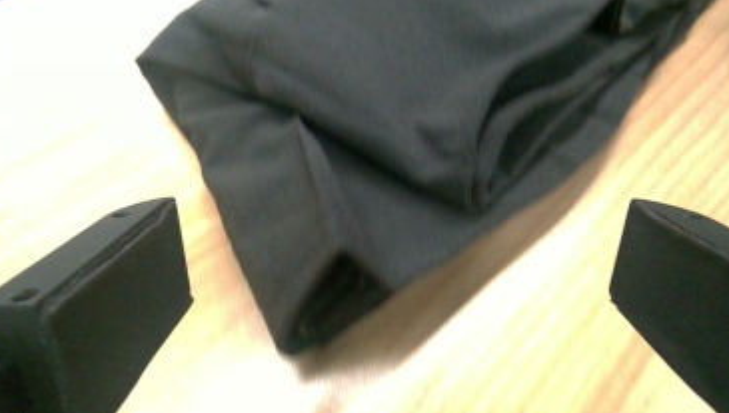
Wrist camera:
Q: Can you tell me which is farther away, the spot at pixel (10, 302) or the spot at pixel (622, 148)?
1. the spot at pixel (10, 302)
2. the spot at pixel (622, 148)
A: 2
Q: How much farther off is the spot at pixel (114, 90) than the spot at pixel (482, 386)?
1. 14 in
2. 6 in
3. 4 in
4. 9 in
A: 3
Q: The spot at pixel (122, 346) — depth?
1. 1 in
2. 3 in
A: 2
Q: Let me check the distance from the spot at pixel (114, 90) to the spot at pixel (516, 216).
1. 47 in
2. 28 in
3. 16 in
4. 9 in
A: 4
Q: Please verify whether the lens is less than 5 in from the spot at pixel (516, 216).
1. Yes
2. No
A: 2
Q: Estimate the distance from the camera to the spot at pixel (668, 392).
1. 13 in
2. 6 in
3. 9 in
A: 2
